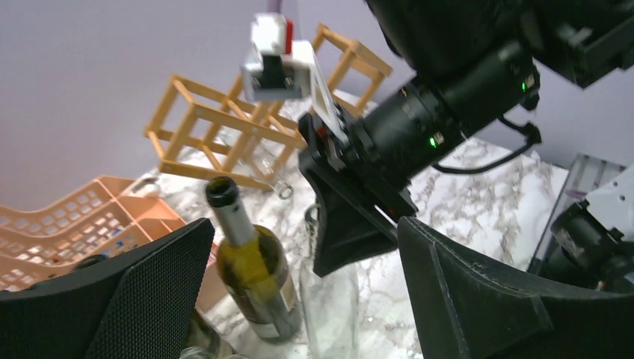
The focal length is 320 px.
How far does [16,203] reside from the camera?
56.7cm

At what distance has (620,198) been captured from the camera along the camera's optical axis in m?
0.368

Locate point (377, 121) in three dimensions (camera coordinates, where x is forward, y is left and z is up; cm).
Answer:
(21.3, -3.8, 4.1)

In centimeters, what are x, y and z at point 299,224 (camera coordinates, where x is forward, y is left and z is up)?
(60.1, 3.8, -7.6)

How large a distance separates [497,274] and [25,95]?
694 millimetres

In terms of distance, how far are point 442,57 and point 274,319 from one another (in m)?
0.343

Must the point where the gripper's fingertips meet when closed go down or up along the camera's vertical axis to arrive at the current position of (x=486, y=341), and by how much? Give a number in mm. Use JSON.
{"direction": "down", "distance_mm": 18}

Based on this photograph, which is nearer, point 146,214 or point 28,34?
point 28,34

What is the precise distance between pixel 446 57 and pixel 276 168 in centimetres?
46.5

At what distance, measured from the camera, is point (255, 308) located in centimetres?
36.5

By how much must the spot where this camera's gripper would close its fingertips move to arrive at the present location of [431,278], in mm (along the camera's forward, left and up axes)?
(-41, -45, -13)

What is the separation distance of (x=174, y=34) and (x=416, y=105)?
63.1cm

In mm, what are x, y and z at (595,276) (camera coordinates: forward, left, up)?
(407, -350, -118)

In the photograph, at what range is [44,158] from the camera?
22.48 inches

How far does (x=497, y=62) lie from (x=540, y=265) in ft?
1.497

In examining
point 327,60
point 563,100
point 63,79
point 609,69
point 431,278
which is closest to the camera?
point 431,278

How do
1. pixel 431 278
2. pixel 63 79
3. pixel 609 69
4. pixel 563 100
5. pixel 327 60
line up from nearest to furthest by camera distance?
pixel 431 278 < pixel 609 69 < pixel 63 79 < pixel 563 100 < pixel 327 60

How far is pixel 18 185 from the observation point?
21.95 inches

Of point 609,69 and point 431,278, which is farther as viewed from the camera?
point 609,69

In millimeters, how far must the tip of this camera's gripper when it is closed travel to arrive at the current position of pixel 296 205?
488

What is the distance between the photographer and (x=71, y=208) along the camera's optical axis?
58.2cm

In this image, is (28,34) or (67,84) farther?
(67,84)

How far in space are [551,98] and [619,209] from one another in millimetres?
352

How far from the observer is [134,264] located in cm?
8.8

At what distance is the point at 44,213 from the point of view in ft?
1.808

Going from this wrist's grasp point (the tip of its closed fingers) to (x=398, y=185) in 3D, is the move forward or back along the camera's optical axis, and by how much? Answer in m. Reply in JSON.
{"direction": "forward", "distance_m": 0.069}

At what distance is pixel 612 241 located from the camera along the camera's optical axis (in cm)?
36.9
